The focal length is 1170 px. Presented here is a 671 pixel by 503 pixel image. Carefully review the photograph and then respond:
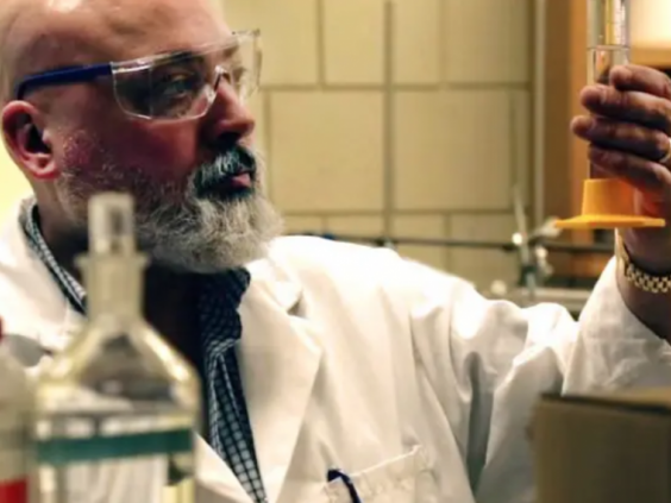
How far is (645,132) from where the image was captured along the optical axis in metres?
1.07

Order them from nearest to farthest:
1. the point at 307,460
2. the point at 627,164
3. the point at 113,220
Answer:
1. the point at 113,220
2. the point at 627,164
3. the point at 307,460

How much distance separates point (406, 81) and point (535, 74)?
0.82 ft

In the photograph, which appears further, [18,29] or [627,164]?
[18,29]

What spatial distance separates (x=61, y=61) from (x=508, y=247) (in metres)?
1.00

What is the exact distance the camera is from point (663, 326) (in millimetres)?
1233

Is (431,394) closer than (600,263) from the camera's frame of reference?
Yes

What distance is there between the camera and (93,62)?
4.43 feet

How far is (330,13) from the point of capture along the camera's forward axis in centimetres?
225

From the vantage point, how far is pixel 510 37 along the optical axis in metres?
2.29

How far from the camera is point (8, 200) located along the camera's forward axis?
2.18 metres

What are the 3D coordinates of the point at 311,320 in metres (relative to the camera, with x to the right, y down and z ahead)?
(-0.03, 0.09, 1.47)

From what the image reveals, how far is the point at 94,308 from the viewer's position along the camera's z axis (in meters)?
0.60

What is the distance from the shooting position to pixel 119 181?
1374 mm

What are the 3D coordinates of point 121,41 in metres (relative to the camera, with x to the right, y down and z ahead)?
(-0.25, -0.24, 1.34)

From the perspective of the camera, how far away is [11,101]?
1432 millimetres

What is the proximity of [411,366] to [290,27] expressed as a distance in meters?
0.99

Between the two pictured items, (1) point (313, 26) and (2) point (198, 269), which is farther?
(1) point (313, 26)

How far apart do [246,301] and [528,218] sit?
3.24ft

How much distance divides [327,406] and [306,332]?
0.35 ft

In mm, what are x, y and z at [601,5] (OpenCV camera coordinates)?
(248, -229, 1091)

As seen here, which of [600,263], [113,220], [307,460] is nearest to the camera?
[113,220]

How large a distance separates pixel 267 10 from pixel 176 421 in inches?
67.9
